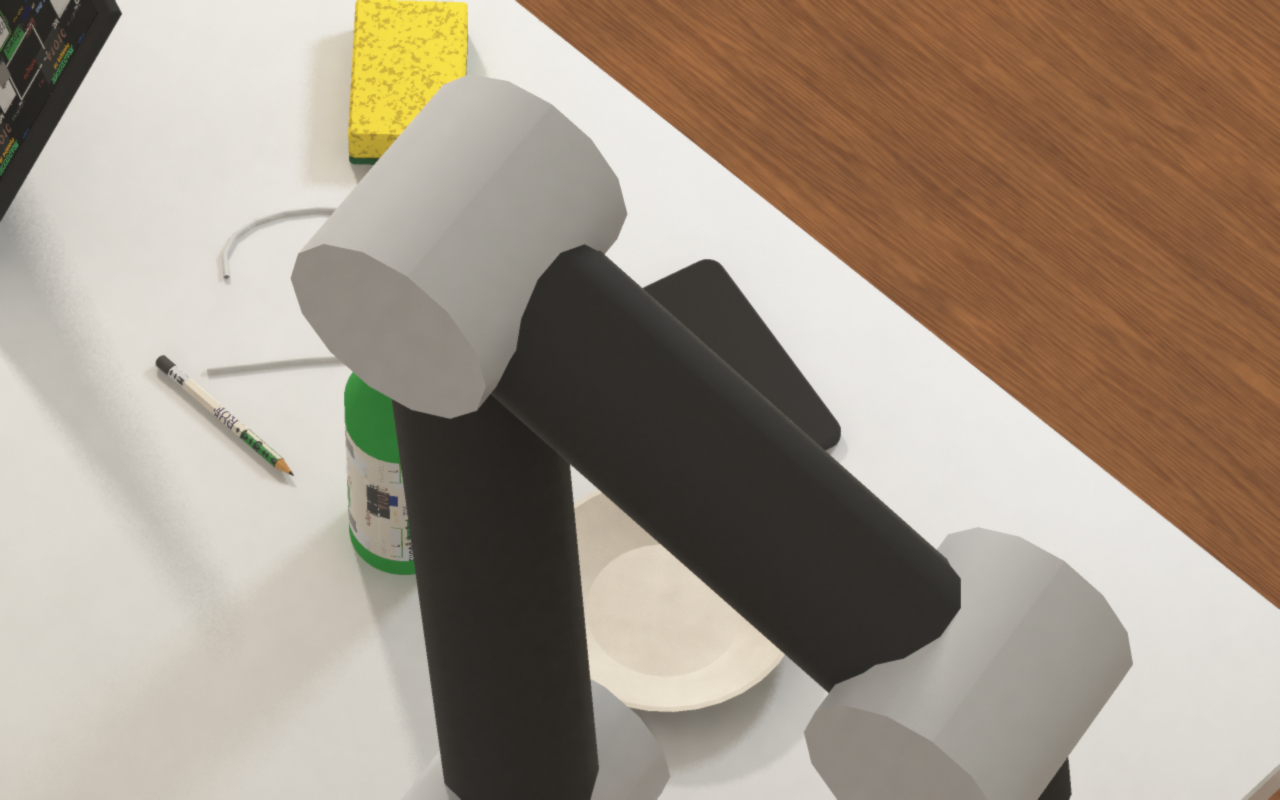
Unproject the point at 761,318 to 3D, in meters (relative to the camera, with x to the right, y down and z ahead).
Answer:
(0.071, -0.047, 3.193)

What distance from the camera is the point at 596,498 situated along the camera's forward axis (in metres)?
3.102

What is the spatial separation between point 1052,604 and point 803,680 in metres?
0.595

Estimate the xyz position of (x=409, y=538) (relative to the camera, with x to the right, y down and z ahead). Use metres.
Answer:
(-0.129, 0.077, 3.065)

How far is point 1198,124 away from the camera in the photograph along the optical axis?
160.01 inches

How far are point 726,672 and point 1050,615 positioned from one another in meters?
0.594

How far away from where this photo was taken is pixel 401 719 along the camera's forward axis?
119.82 inches

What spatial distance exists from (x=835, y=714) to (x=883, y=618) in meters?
0.048

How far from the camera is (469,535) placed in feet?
8.522

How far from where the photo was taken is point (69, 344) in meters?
3.180

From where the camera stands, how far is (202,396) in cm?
315.3

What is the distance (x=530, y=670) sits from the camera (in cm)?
269.3

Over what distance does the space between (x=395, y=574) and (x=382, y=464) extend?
0.110m

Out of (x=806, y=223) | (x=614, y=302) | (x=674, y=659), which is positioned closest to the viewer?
(x=614, y=302)

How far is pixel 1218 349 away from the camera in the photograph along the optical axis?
3.951 metres

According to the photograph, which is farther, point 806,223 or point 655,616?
point 806,223

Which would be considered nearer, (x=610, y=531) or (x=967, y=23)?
(x=610, y=531)
